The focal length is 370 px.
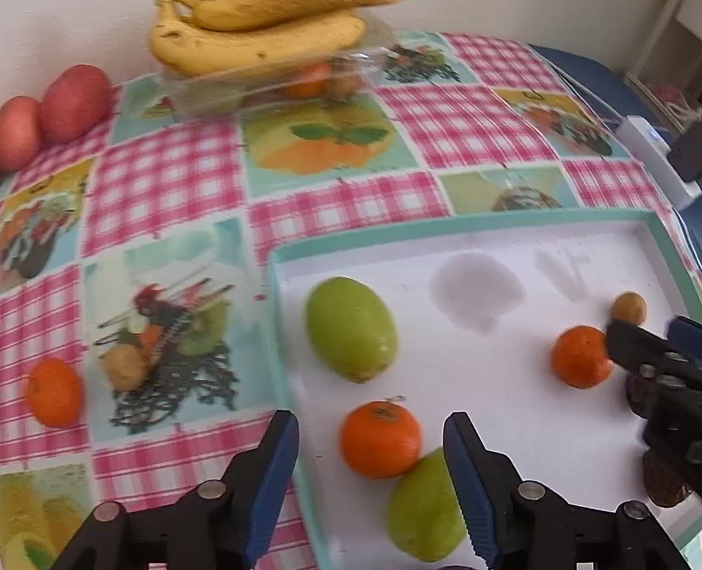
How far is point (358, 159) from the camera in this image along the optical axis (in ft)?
0.786

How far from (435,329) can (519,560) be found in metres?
0.140

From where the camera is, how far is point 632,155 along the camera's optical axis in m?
0.280

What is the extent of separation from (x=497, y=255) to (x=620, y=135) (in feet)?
0.898

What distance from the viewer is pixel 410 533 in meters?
0.118

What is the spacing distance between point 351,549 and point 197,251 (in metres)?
0.181

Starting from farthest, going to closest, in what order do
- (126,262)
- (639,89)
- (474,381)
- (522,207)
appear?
(639,89)
(522,207)
(126,262)
(474,381)

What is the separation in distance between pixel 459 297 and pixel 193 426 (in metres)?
0.158

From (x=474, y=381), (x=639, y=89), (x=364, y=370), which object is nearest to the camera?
(x=364, y=370)

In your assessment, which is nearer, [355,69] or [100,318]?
[100,318]

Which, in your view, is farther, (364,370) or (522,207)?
(522,207)

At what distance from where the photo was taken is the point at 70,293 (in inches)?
7.48

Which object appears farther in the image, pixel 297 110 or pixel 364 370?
pixel 297 110

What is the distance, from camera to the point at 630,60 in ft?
1.354

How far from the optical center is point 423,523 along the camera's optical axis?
118 mm

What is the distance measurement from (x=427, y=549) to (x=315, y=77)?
0.295m

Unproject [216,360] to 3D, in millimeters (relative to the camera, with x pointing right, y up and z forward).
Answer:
(-70, -38, 180)

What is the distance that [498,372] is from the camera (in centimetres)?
18.1

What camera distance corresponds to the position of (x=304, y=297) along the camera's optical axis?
194mm

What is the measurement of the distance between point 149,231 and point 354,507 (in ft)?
0.652

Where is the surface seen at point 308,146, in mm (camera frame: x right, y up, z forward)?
(-30, 97, 244)

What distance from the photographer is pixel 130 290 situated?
0.635 ft

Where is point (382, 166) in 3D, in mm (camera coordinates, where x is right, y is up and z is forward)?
(21, 79, 237)
